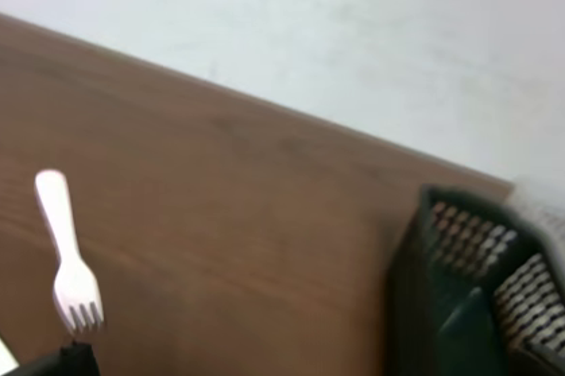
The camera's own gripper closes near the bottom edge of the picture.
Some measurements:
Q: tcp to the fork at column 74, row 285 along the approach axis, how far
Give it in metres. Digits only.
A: 0.17
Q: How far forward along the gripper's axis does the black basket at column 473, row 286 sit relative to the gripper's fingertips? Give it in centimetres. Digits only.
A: 28
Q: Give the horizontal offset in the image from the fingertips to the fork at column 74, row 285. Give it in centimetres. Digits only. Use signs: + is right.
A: -15
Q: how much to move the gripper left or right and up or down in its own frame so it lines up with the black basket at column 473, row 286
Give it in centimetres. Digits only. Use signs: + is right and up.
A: [17, -18]
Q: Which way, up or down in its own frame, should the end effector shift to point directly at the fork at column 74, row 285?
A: down
